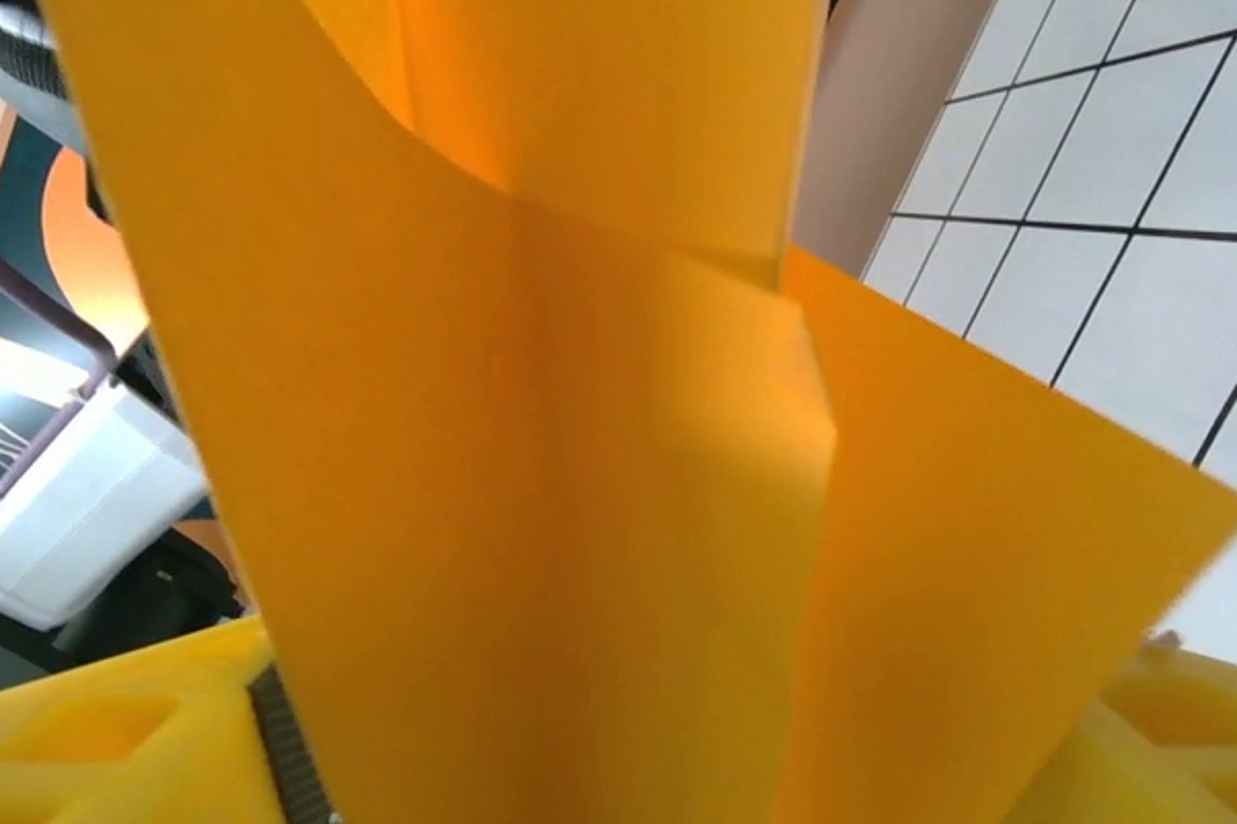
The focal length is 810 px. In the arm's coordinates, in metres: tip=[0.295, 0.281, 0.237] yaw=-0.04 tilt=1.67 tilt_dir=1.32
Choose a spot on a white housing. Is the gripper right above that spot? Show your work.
White housing: pixel (60, 496)
Going straight down, the gripper lands: right of the image
Offset right in the image ≈ -0.170 m
Offset up in the image ≈ 0.213 m
Image right, in the arm's axes = (cos(yaw), sin(yaw)) = (cos(-0.04), sin(-0.04)) = (0.999, -0.040)
Image up, in the arm's axes = (-sin(yaw), cos(yaw)) = (0.040, 0.999)
Move = offset right × image right + offset up × image up = -0.170 × (0.999, -0.040) + 0.213 × (0.040, 0.999) = (-0.161, 0.220) m
Goal = tip + move = (0.295, 0.281) + (-0.161, 0.220) = (0.134, 0.501) m
Length of the move = √((-0.161)² + 0.220²) = 0.273 m
Lined up (within 0.02 m)? 0.273 ≥ 0.02, so no
